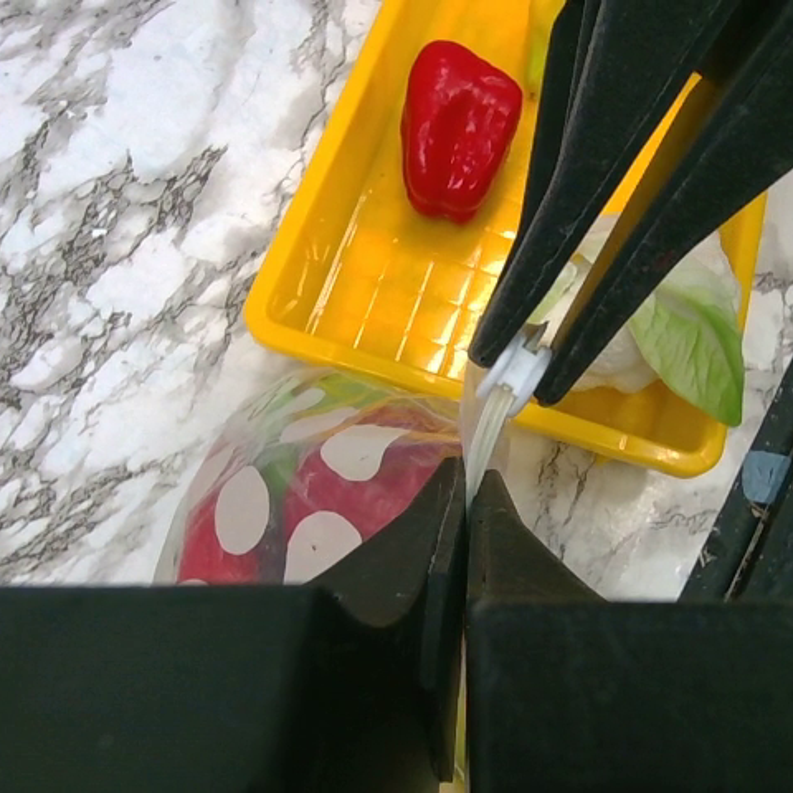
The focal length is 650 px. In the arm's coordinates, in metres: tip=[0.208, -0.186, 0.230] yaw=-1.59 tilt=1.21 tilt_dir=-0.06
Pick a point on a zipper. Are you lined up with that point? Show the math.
Zipper: at (494, 397)
Where the gripper would land if lowered vertically: (467, 485)
Gap right in the picture ≈ 0.003 m
Gap up in the picture ≈ 0.010 m
Picture right, in the arm's axes = (cos(yaw), sin(yaw)) = (cos(-1.59), sin(-1.59)) = (-0.019, -1.000)
Picture up, in the arm's axes = (-sin(yaw), cos(yaw)) = (1.000, -0.019)
Move = gap right × picture right + gap up × picture up = 0.003 × (-0.019, -1.000) + 0.010 × (1.000, -0.019) = (0.010, -0.003) m
New position = tip + move = (0.208, -0.186) + (0.010, -0.003) = (0.218, -0.189) m
Distance to move = √(0.010² + (-0.003)²) = 0.010 m
Lined up (within 0.02 m)? 0.010 < 0.02, so yes
